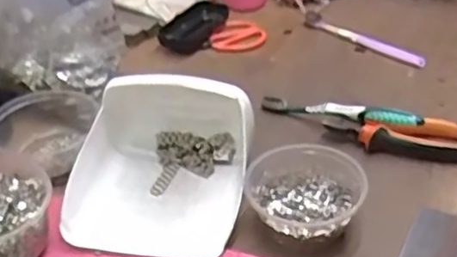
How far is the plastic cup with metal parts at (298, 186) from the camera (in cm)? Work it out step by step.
Edges: (243, 189), (368, 189)
Real span parallel to the image plane ≈ 11.3 cm
Span in pixels = 368 − 243 = 125 px
Focal length ≈ 640 px
Distance = focal length × real span ÷ span in pixels = 640 × 11.3 ÷ 125 = 57.9 cm
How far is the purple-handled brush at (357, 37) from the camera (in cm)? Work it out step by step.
Edges: (304, 15), (425, 65)
Real span parallel to the image plane ≈ 17.1 cm
Span in pixels = √((425 − 304)² + (65 − 15)²) = 131 px
Distance = focal length × real span ÷ span in pixels = 640 × 17.1 ÷ 131 = 83.5 cm
